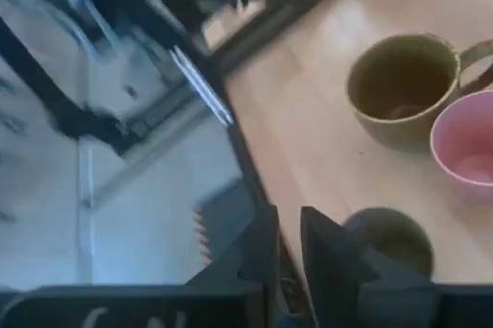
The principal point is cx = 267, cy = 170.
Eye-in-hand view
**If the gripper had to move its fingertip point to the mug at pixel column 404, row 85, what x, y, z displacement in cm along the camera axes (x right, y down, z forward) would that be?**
[14.6, -11.4, 24.1]

